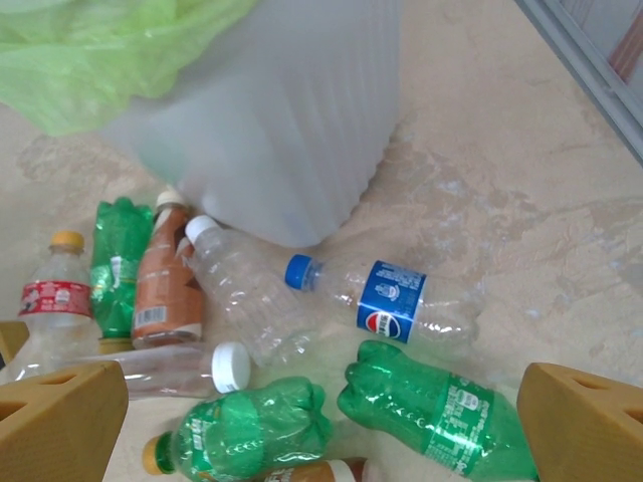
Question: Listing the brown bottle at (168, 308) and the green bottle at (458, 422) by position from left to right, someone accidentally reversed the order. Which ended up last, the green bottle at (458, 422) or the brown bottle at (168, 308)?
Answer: the brown bottle

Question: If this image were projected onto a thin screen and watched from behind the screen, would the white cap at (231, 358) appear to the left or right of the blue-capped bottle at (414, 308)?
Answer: right

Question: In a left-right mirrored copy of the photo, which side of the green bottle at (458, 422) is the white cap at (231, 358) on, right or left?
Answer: right

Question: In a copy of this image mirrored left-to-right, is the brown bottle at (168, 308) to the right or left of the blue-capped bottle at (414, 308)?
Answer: right

